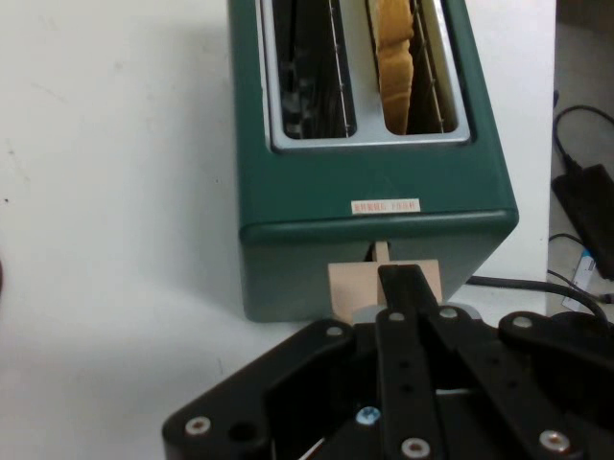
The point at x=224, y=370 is 0.000 m above the table.
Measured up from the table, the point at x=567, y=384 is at 0.248 m.
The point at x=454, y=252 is 0.128 m above the table.
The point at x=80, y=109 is 0.000 m above the table.
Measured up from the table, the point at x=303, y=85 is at 0.070 m.
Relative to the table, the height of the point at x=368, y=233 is 0.154 m.
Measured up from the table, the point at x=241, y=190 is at 0.153 m.
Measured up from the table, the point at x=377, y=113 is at 0.158 m.
